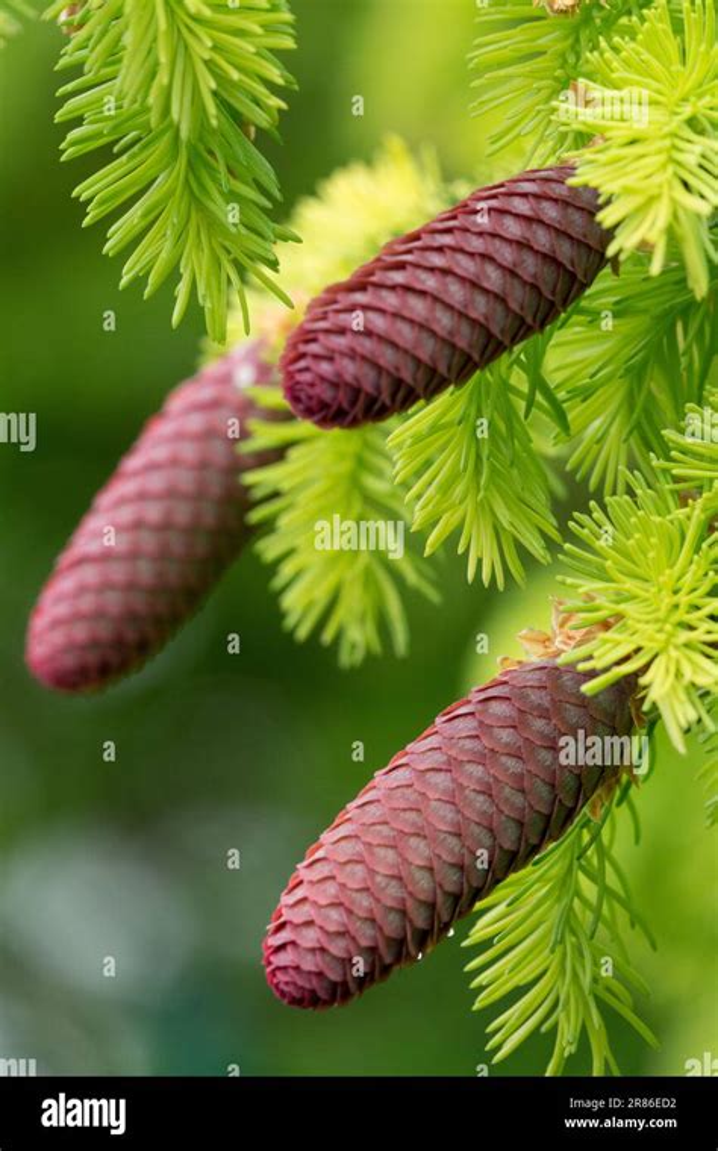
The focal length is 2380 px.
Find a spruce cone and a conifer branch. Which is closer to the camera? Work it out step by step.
Spruce cone: pixel (440, 832), depth ≈ 29.0 cm
Conifer branch: pixel (559, 951), depth ≈ 32.5 cm
Compare the depths: 29.0 < 32.5
Closer to the camera: spruce cone
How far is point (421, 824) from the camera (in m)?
0.290
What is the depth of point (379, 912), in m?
0.284
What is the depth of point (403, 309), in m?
0.282
